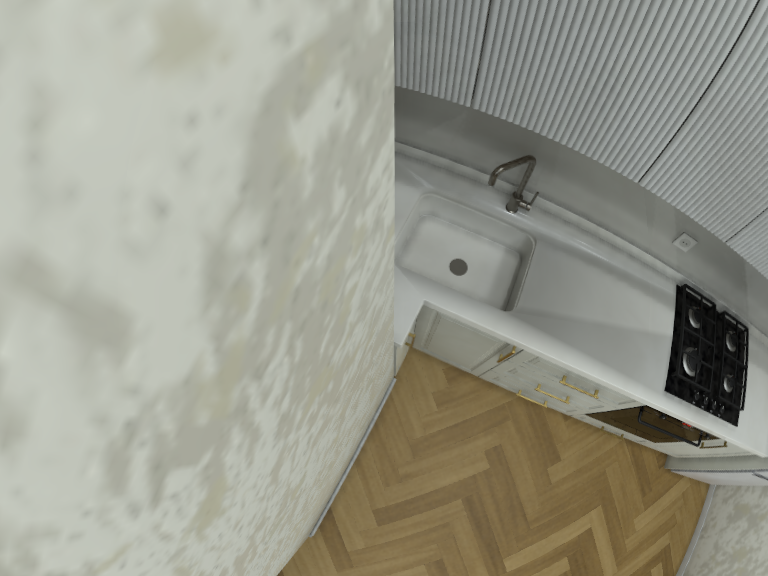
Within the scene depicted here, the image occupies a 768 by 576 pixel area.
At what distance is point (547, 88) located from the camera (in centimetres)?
55.7

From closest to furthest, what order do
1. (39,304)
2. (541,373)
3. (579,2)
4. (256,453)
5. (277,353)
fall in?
(39,304) → (277,353) → (256,453) → (579,2) → (541,373)

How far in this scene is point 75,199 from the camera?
0.230 feet

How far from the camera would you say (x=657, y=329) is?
1.053m

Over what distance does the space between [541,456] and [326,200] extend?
2069 millimetres

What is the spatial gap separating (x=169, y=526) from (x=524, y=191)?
140.5 centimetres

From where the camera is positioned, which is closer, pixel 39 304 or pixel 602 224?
pixel 39 304

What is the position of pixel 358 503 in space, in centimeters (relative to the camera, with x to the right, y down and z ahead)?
(-14.4, 122.0, 164.8)

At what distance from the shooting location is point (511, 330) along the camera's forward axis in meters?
1.082

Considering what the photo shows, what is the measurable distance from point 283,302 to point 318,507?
1380 millimetres

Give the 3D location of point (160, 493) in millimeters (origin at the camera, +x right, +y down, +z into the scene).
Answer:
(-148, 136, 160)

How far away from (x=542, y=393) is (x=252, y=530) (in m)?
1.527

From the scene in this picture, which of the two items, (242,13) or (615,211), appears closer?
(242,13)

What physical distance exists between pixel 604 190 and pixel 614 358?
616mm

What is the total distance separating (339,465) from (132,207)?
1.356 m

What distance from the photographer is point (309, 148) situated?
18.6cm

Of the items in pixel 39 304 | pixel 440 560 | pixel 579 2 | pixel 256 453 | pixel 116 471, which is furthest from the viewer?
pixel 440 560

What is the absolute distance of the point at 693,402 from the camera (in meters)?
0.916

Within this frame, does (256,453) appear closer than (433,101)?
Yes

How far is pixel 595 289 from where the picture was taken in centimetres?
112.9

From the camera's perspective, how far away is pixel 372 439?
179.5 cm

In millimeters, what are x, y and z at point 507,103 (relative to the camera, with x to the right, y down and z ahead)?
(273, -408, 639)

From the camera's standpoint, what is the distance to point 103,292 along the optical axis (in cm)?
9.3
